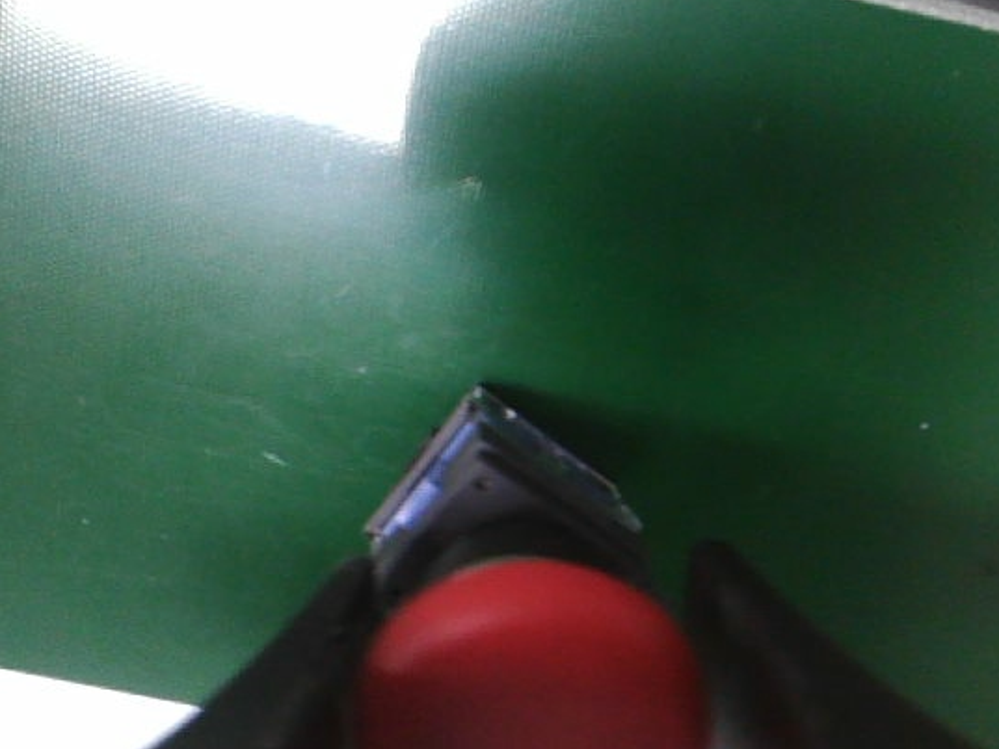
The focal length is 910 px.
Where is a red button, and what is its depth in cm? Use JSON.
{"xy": [534, 697], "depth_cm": 8.4}
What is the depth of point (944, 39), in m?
0.150
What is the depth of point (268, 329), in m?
0.162
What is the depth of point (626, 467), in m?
0.167
